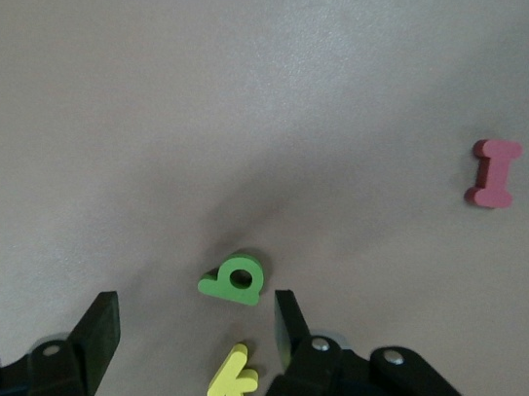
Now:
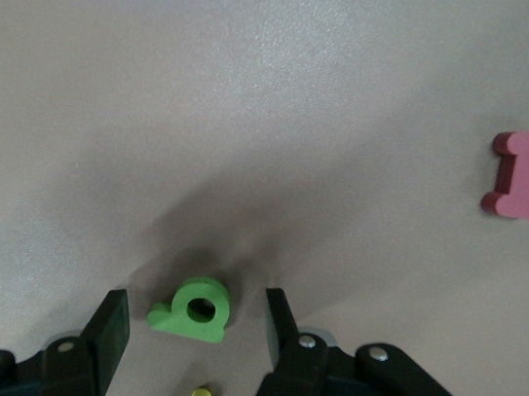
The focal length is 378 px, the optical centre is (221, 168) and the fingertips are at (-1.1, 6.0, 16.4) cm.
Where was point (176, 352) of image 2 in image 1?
[220, 313]
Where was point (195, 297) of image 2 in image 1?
[236, 268]
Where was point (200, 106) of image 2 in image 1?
[240, 119]
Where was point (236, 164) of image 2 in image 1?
[268, 165]
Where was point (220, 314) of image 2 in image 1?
[256, 282]
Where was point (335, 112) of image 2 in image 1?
[347, 124]
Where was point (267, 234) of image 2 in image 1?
[293, 220]
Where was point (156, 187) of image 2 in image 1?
[206, 183]
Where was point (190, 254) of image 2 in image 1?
[232, 235]
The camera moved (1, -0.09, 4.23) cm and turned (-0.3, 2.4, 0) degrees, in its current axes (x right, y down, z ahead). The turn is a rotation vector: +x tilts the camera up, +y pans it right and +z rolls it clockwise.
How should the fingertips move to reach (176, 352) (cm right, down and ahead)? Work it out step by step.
In image 1: (220, 313)
Lens distortion: small
With the camera's turn undone = (220, 313) rotated by (0.3, -2.4, 0) degrees = (204, 311)
Disparity in y = 311 - 352 = -41 px
Pixels from centre = 311 - 168 = 143 px
Depth = (focal length × move down - pixels from centre × move ahead) / disparity = (378 × (-0.09) - 143 × 4.23) / (-41) = (-34.02 - 604.89) / (-41) = -638.91 / (-41) = 15.6 cm
Right of the camera = (x - centre x) × depth / focal length = (176 - 221) × 15.6 / 378 = -1.9 cm
Down from the camera = (y - centre y) × depth / focal length = (352 - 168) × 15.6 / 378 = 7.6 cm
Offset = (right, down, depth) - fingertips = (-1.9, 7.6, 15.6) - (-1.1, 6.0, 16.4) = (-0.8, 1.6, -0.8) cm
Is that point where the fingertips would close? maybe
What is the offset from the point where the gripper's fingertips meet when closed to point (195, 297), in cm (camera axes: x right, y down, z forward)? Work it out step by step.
In image 1: (236, 268)
Lens distortion: small
With the camera's turn undone = (236, 268) rotated by (0.3, -2.4, 0) degrees = (220, 266)
Disparity in y = 266 - 297 = -31 px
Pixels from centre = 266 - 168 = 98 px
Depth = (focal length × move down - pixels from centre × move ahead) / disparity = (378 × (-0.09) - 98 × 4.23) / (-31) = (-34.02 - 414.54) / (-31) = -448.56 / (-31) = 14.5 cm
Right of the camera = (x - centre x) × depth / focal length = (195 - 221) × 14.5 / 378 = -1.0 cm
Down from the camera = (y - centre y) × depth / focal length = (297 - 168) × 14.5 / 378 = 4.9 cm
Offset = (right, down, depth) - fingertips = (-1.0, 4.9, 14.5) - (-1.1, 6.0, 16.4) = (0.1, -1.1, -1.9) cm
Is that point where the fingertips would close? maybe
